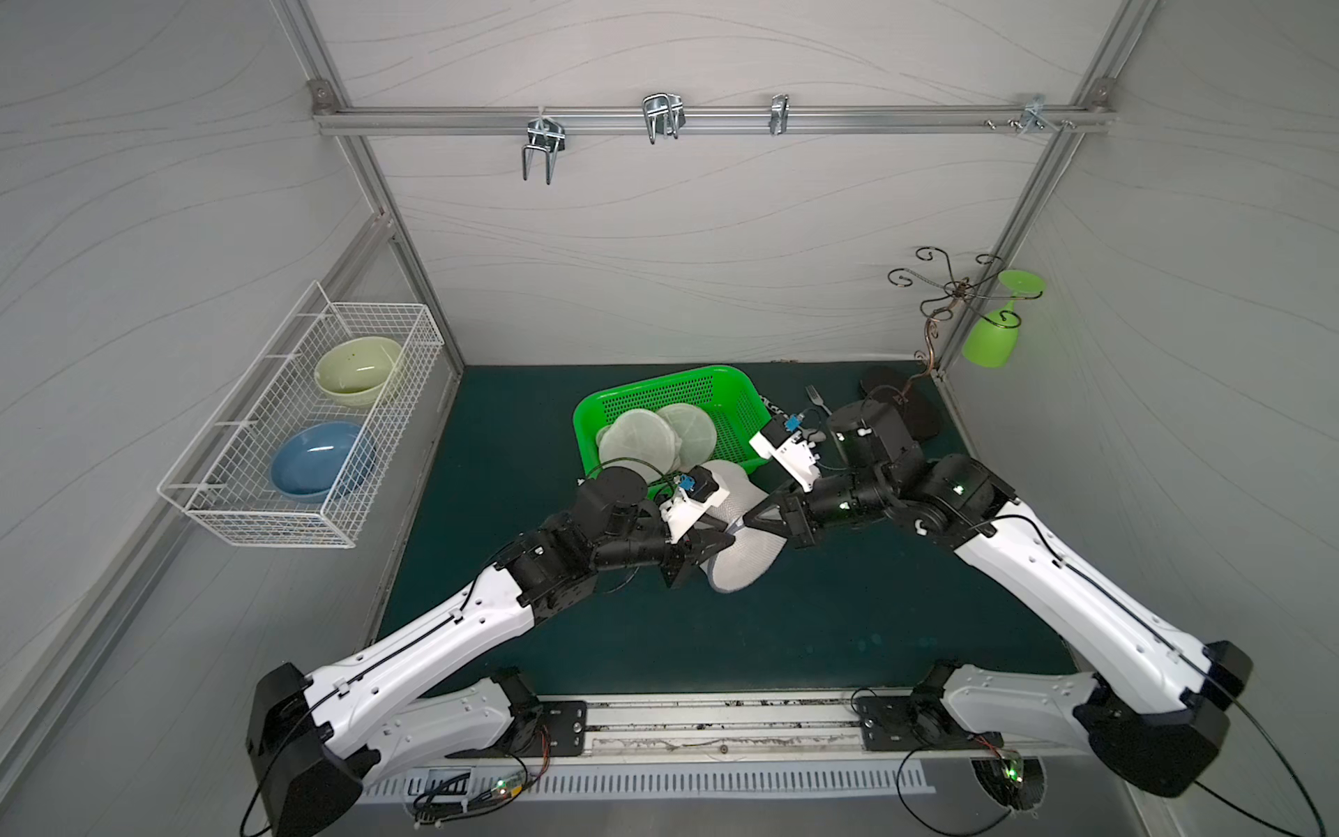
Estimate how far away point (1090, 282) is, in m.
0.85
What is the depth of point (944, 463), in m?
0.51
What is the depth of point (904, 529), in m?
0.49
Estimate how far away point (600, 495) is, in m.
0.52
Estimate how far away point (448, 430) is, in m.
1.12
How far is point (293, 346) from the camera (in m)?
0.70
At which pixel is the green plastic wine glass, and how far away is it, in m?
(992, 340), 0.965 m
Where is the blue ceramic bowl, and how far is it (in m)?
(307, 464), 0.659 m
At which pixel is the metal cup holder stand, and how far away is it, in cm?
(963, 289), 91.7 cm
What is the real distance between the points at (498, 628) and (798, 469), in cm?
35.4
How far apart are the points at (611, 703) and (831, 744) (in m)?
0.33
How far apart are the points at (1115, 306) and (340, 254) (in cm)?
125.0
